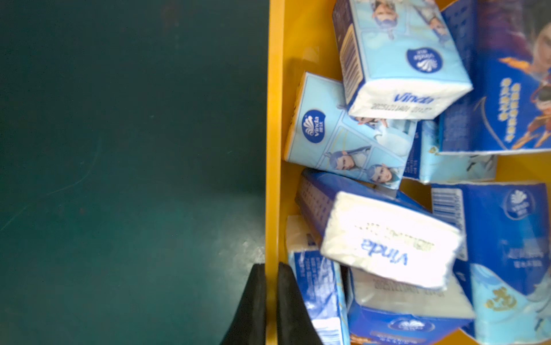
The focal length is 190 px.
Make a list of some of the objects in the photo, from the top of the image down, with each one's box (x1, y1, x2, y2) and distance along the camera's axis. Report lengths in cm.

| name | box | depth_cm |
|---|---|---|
| blue tissue pack | [333, 0, 472, 119] | 8.8 |
| blue tissue pack | [284, 72, 417, 189] | 11.0 |
| blue tissue pack | [403, 120, 497, 184] | 11.3 |
| blue tissue pack | [296, 168, 463, 289] | 7.5 |
| blue tissue pack | [286, 215, 350, 345] | 9.1 |
| blue tissue pack | [346, 269, 475, 345] | 8.6 |

